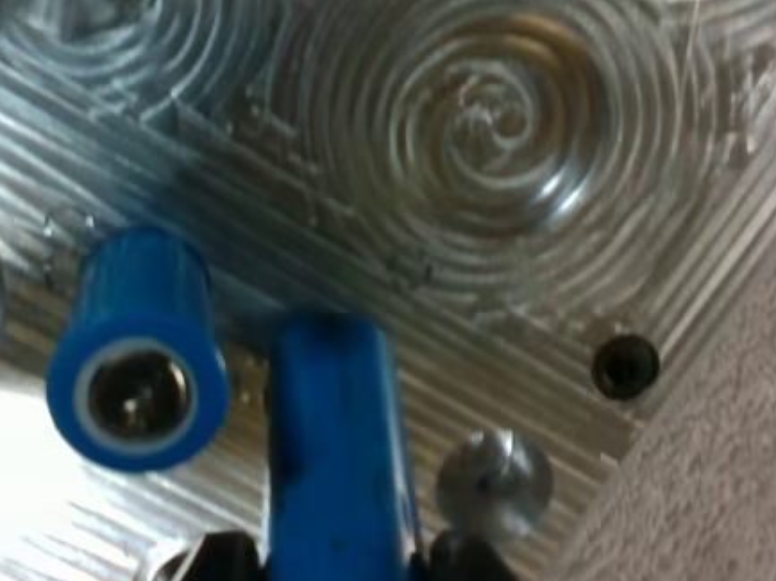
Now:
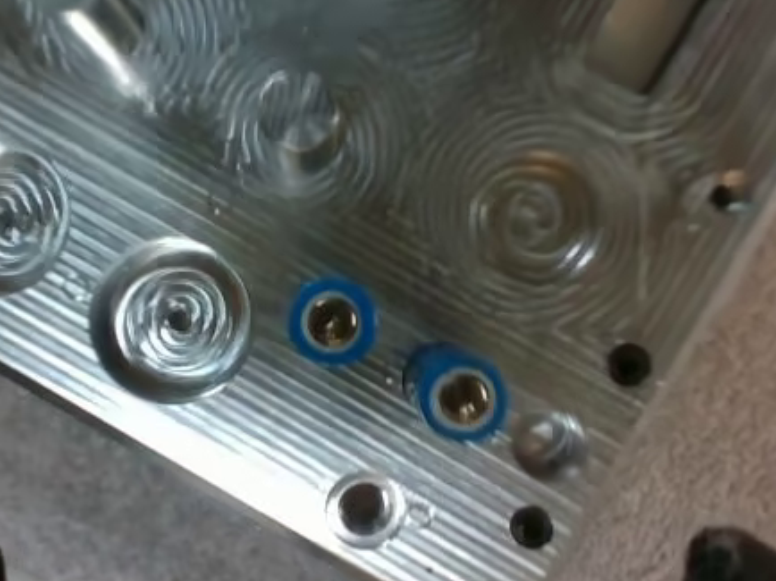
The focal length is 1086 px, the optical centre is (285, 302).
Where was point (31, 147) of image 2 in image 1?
out of view
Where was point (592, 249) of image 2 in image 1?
[586, 176]
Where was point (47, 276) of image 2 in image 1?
out of view
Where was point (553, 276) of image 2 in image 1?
[519, 221]
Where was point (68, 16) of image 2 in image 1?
out of view
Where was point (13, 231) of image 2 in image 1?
out of view
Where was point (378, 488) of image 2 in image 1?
hidden
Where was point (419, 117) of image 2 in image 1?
out of view
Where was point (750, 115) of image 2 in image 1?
out of view
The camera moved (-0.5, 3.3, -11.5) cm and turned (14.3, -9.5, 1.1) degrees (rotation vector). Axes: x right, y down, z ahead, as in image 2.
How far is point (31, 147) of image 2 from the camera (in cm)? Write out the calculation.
Same point in image 1: out of view, so can't triangulate
Depth: about 26.5 cm
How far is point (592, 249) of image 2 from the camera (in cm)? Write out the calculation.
Same point in image 1: (586, 176)
Lens distortion: small
With the camera's turn undone = (586, 176) rotated by (-14.3, 9.5, -1.1) degrees = (793, 442)
Parallax in x = 793 - 592 = 201 px
Pixels from centre = 793 - 285 = 508 px
Depth = (focal length * move right - pixels from centre * move ahead) / parallax = (1086 * (-0.5) - 508 * (-11.5)) / 201 = (-543 - (-5842)) / 201 = 5299 / 201 = 26.4 cm
